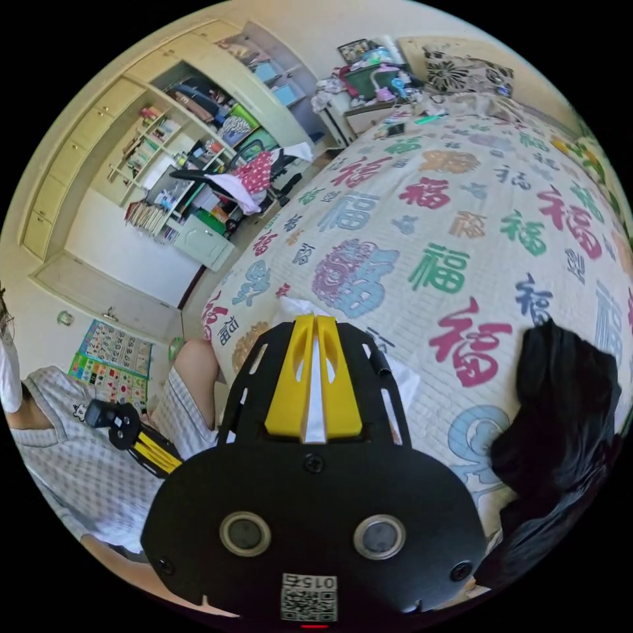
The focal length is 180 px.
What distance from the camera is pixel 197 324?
1.862m

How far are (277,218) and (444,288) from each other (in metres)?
0.639

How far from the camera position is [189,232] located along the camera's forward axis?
1.519 metres

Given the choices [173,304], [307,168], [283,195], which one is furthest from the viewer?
[173,304]

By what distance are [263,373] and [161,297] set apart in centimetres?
300.2

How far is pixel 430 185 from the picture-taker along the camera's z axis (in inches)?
12.75

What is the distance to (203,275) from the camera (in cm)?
231.3

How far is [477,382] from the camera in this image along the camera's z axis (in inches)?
6.96

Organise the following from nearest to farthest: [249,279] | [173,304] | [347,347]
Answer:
1. [347,347]
2. [249,279]
3. [173,304]

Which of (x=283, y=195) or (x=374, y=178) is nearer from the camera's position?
(x=374, y=178)

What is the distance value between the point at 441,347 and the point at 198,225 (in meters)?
2.183

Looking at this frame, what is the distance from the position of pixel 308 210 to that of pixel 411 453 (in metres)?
0.639

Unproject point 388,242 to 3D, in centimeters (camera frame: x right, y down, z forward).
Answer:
(14.3, -15.5, 33.4)

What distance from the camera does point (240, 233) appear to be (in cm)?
203.7

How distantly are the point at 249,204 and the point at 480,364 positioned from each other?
115.1 cm

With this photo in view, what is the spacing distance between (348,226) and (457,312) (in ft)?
1.025

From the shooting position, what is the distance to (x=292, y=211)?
1.985ft

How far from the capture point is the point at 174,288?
2166 mm

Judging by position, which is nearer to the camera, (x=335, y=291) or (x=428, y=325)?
(x=428, y=325)

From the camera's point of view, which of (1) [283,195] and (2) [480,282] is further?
(1) [283,195]

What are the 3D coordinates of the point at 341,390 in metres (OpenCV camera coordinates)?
(0.010, 0.028, 0.071)

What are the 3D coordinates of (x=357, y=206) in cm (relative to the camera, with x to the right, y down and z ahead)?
(10.4, -29.4, 41.8)

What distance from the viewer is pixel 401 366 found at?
247 millimetres
